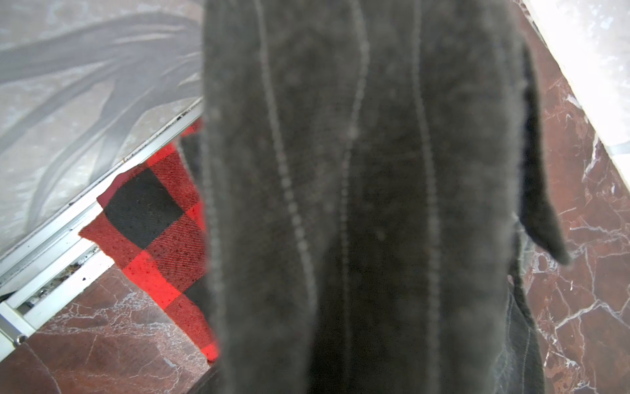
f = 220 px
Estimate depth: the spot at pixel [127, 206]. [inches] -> 5.6
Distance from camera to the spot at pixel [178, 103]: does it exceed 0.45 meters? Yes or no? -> no
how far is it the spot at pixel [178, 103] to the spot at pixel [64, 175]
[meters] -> 0.115
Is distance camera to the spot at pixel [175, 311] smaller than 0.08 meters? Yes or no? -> no
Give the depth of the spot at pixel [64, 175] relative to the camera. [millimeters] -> 199
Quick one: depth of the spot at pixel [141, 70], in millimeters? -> 173
